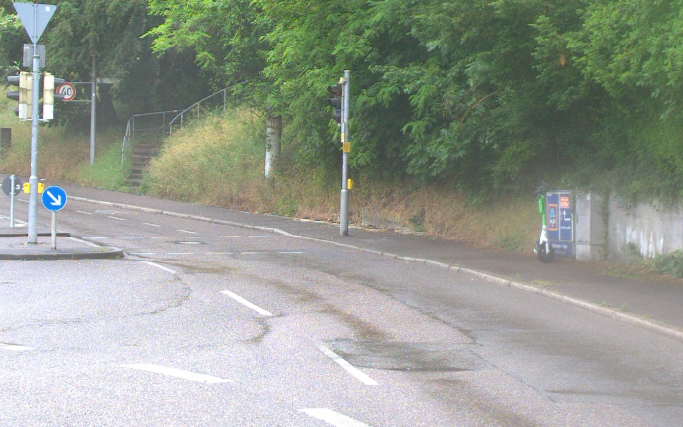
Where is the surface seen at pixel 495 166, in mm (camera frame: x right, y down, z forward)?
(2985, -900, 32574)

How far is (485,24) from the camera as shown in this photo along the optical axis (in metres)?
25.8

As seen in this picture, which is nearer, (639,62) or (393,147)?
(639,62)

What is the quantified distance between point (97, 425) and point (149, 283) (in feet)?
38.6

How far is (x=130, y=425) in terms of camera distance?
10.7 metres

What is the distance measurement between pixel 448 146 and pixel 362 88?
7.14ft

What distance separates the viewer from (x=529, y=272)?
80.7 feet

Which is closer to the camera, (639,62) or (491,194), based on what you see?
(639,62)

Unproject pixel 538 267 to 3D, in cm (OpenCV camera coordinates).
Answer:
(301, 81, 2565)

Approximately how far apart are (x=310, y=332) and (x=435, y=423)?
19.2 feet

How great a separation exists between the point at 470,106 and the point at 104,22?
22619 millimetres

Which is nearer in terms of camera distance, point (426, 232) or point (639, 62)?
point (639, 62)

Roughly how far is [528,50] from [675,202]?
3226mm

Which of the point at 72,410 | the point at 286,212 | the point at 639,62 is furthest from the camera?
the point at 286,212

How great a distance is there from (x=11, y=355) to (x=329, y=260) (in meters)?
14.1

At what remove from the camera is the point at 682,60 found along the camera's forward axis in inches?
798

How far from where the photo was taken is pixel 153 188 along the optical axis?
47170mm

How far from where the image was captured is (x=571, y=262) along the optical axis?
1045 inches

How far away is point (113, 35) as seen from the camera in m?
51.2

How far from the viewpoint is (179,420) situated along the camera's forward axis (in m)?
11.2

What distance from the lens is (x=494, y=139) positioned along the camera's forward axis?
32187 mm

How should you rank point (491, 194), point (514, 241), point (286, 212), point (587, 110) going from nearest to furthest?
1. point (587, 110)
2. point (514, 241)
3. point (491, 194)
4. point (286, 212)

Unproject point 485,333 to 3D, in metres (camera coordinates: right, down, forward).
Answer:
(1.47, 1.21, 17.13)
